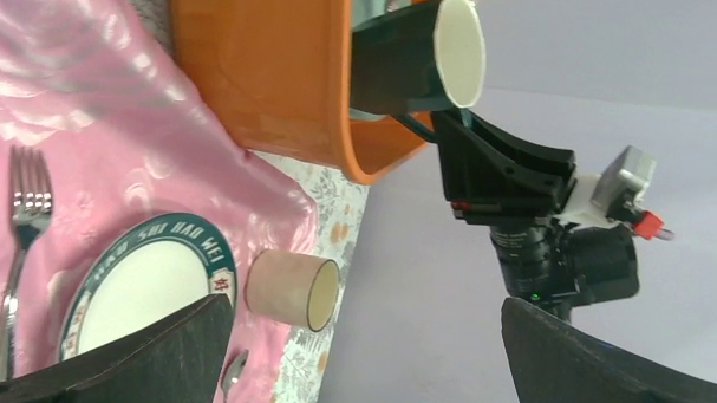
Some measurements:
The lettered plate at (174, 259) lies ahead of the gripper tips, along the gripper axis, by 17.2 centimeters.
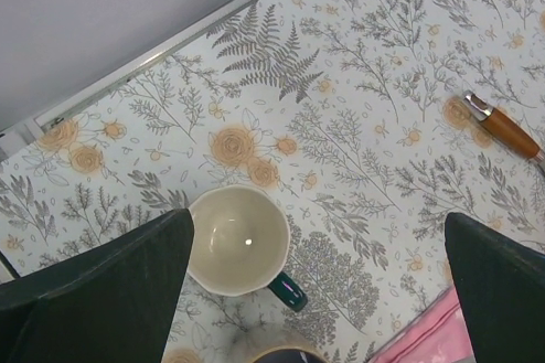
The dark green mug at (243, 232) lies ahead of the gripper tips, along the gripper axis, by 12.3 centimeters.
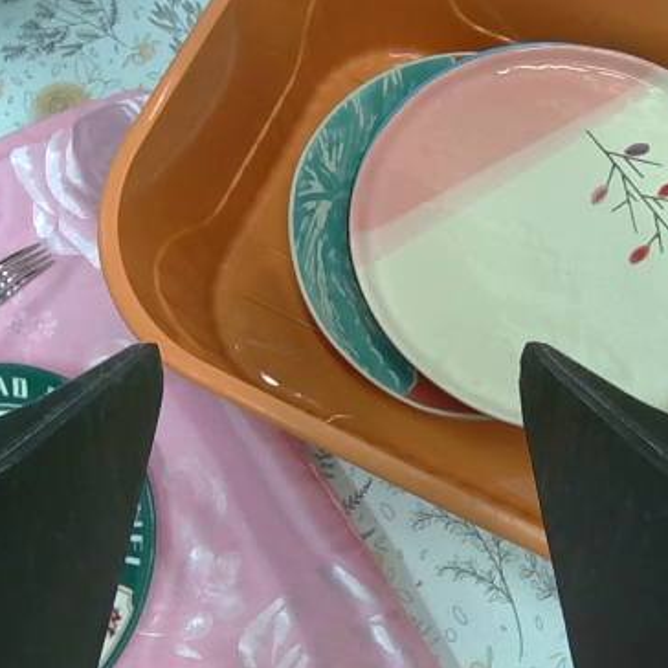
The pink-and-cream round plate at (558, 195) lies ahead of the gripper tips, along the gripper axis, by 18.3 centimeters.
